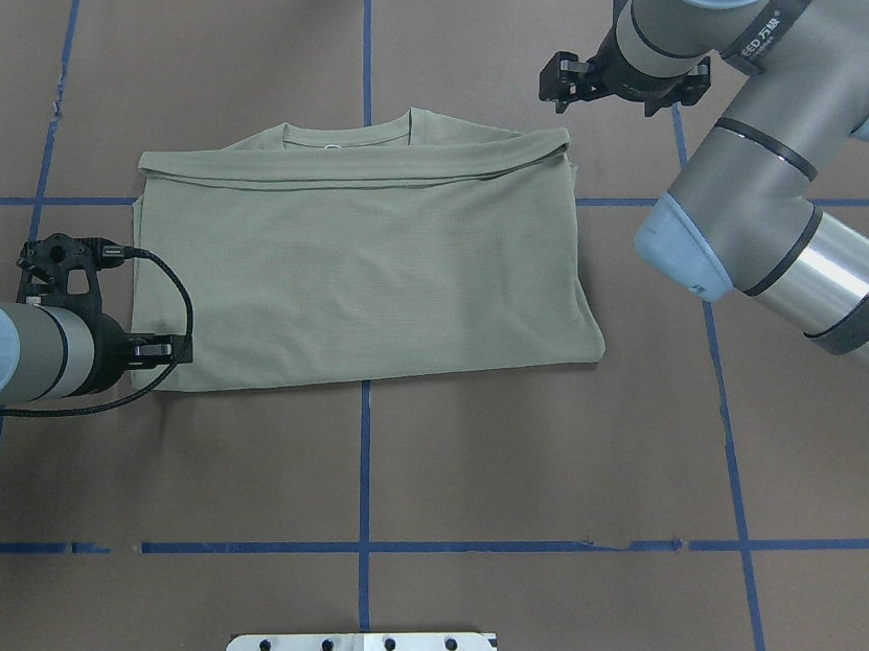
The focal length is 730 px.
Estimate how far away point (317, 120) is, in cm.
93.8
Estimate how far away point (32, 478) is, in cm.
78.2
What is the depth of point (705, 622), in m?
0.735
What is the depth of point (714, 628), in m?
0.734
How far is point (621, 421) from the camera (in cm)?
80.8
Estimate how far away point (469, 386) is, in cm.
82.0
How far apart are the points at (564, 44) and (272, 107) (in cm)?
40.0
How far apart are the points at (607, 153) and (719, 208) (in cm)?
45.8
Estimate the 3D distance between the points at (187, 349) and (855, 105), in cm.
58.4
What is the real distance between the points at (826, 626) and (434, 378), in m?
0.464
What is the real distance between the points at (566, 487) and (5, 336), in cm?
56.8
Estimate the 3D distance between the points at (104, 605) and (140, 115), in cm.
57.8
